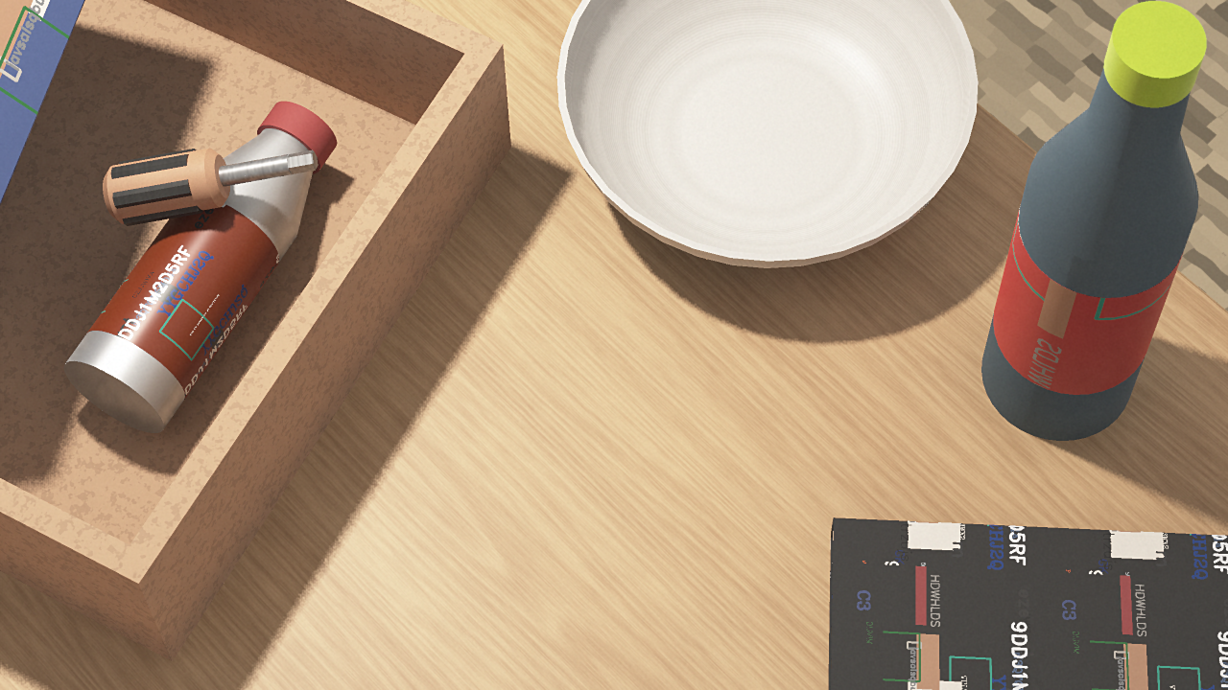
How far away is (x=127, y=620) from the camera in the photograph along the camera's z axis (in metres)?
0.965

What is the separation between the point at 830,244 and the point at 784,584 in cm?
14.2

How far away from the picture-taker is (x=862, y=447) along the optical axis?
1.021 m

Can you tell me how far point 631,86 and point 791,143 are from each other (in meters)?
0.071

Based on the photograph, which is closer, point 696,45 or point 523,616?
point 523,616

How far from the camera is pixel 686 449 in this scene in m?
1.021

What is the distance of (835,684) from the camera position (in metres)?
0.958

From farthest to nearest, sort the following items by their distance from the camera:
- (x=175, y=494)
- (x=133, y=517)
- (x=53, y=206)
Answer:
(x=53, y=206)
(x=133, y=517)
(x=175, y=494)

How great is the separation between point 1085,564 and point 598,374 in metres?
0.205

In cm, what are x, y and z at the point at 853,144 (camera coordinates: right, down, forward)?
(9.9, -8.4, 108.3)

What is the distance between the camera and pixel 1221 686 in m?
0.957

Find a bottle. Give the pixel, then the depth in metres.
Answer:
[197,283], 1.006 metres

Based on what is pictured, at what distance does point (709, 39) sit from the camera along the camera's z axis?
3.626ft

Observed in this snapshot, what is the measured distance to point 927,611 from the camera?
3.188 ft

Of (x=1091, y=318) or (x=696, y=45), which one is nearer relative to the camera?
(x=1091, y=318)

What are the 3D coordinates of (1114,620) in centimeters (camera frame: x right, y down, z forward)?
(18.6, 10.3, 96.9)

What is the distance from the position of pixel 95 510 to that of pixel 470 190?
0.199 meters

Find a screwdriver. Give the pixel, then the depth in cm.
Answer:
(186, 182), 99.9 cm

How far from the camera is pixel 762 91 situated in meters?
1.096
